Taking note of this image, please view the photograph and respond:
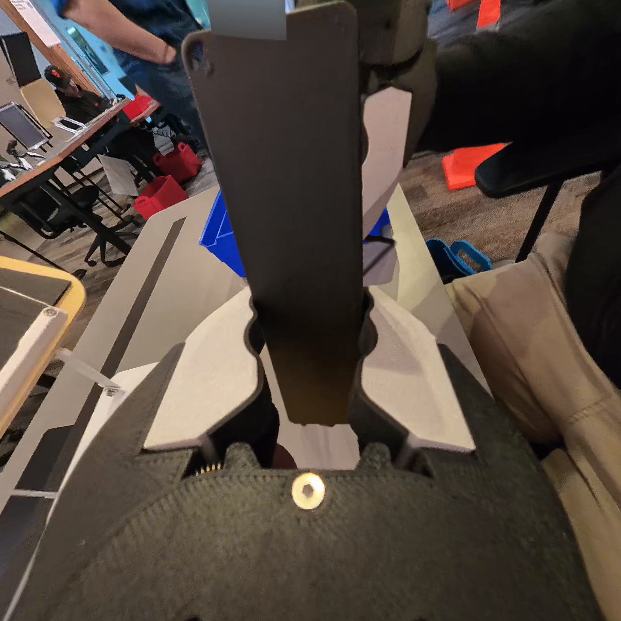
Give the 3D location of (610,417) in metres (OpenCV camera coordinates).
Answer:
(0.249, 0.088, 0.216)

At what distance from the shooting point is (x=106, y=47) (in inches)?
174.35

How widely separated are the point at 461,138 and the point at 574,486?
34.5cm

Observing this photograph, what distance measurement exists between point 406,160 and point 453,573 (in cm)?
16.6

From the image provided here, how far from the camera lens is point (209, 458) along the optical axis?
0.063 m

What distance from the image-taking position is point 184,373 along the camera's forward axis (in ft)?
0.258

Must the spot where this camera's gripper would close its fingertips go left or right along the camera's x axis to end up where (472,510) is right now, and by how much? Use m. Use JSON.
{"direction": "right", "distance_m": 0.029}

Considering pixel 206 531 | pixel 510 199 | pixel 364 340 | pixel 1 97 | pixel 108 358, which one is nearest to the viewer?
pixel 206 531

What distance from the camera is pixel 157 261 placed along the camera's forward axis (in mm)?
679

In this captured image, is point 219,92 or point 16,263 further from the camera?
point 16,263

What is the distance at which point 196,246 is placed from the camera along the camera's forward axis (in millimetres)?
641

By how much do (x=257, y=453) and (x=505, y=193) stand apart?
41.6 cm

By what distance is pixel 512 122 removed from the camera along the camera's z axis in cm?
27.3

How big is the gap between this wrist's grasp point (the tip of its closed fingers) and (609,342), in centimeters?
26.0

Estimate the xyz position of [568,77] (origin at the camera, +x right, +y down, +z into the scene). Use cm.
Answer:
(24.4, -22.0, 24.6)

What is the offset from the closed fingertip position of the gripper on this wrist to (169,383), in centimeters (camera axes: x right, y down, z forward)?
(-4.1, 3.1, -6.8)

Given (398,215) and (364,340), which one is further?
(398,215)

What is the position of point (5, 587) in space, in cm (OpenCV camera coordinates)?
(-37.9, 34.4, 32.4)

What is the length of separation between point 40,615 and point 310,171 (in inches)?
4.09

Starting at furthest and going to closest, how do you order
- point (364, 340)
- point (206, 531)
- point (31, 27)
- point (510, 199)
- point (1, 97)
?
point (1, 97), point (31, 27), point (510, 199), point (364, 340), point (206, 531)

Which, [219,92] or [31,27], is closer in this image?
[219,92]

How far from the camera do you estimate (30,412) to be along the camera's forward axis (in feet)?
5.576

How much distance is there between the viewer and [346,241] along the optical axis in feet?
0.295

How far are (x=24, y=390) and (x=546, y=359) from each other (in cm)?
54.0

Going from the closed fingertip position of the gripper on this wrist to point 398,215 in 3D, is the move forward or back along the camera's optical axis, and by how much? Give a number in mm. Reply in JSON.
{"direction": "forward", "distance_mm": 293}

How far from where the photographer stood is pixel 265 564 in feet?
0.133

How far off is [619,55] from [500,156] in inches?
4.22
